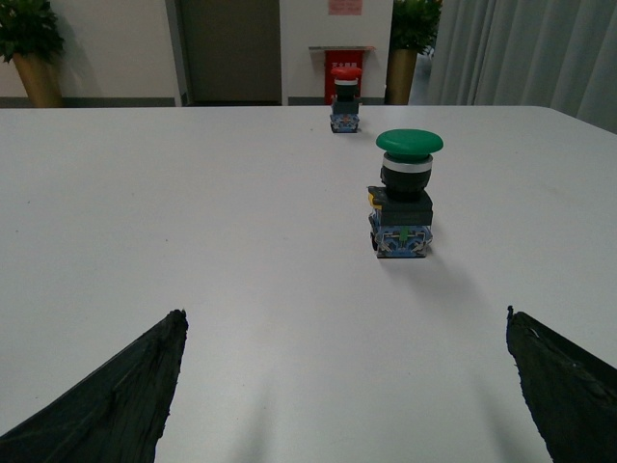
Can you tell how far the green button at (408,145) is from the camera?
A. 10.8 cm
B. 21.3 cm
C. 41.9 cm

B.

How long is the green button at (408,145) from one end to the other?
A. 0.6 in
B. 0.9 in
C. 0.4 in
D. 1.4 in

D.

